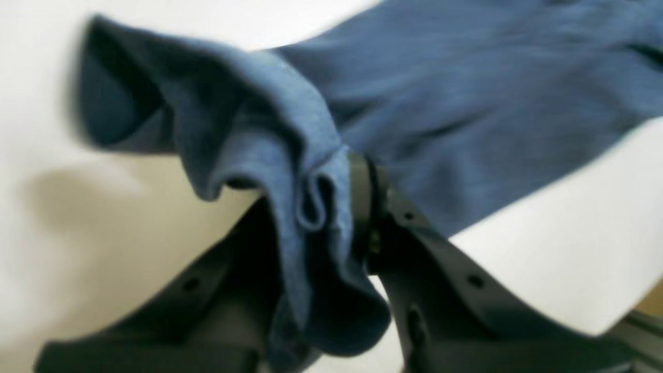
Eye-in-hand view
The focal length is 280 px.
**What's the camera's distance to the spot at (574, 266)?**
218 millimeters

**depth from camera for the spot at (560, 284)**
218 millimeters

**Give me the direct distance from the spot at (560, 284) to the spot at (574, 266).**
18 millimeters

